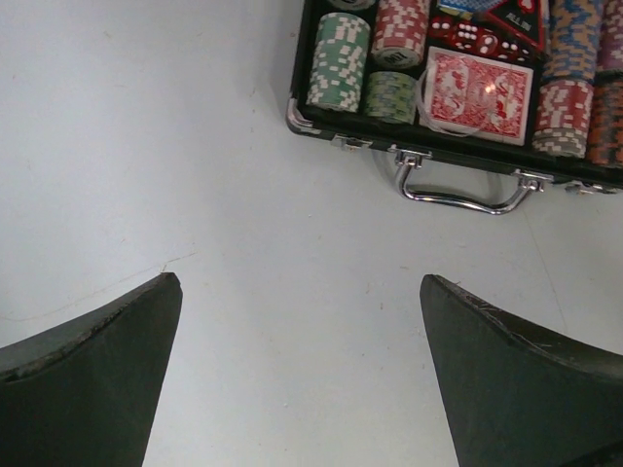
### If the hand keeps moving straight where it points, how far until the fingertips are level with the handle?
approximately 16.5 centimeters

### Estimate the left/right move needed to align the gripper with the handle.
right by 8.3 centimeters

